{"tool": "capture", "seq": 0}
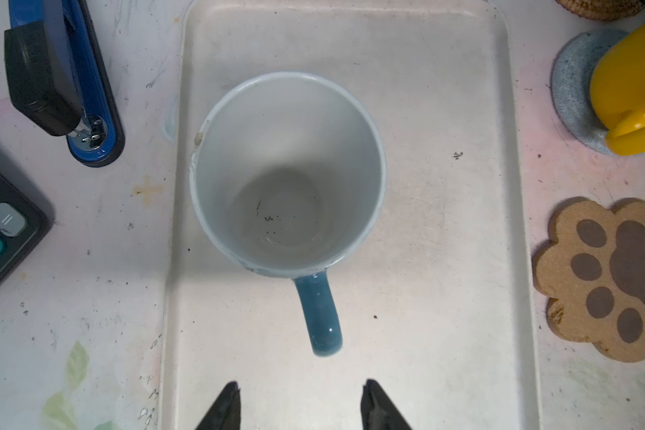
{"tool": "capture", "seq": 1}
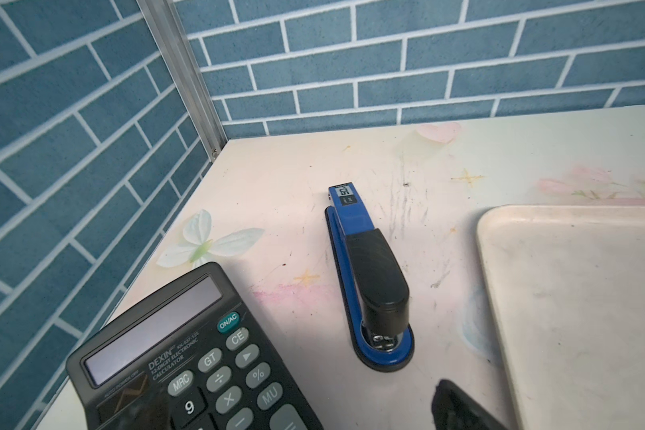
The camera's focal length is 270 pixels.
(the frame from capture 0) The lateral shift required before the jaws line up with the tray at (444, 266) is 11.7cm to the right.
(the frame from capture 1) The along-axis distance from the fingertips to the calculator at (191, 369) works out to 6.5cm.
